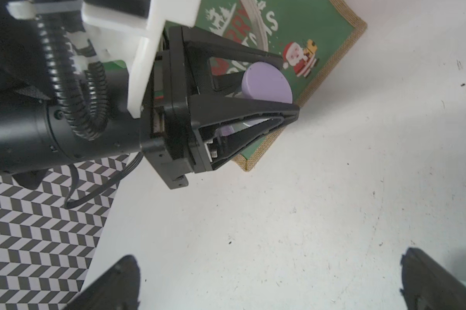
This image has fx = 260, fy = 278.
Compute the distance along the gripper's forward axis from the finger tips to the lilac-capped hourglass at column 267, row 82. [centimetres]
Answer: Roughly 12.9 cm
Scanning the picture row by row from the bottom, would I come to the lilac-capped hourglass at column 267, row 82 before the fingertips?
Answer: No
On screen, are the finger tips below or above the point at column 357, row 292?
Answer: Above
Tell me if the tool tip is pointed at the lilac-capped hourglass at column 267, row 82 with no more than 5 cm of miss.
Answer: Yes
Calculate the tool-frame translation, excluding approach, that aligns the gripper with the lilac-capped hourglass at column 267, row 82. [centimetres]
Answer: 0.8 cm right; 2.2 cm up
